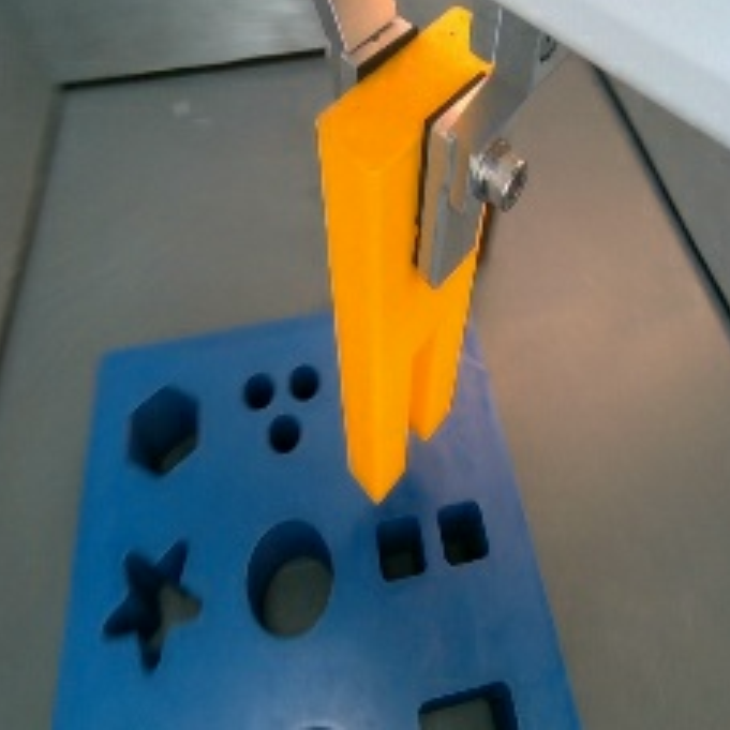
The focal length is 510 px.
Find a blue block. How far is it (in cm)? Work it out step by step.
Location: (217, 461)
Edge pixels: (82, 522), (525, 522)
Size in the image = 525 − 82 = 443 px
True size ≈ 22.9 cm
Depth = focal length × true size / size in the image = 510 × 22.9 / 443 = 26.4 cm
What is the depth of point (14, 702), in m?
0.264
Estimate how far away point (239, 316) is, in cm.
37.5
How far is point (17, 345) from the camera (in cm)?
36.2
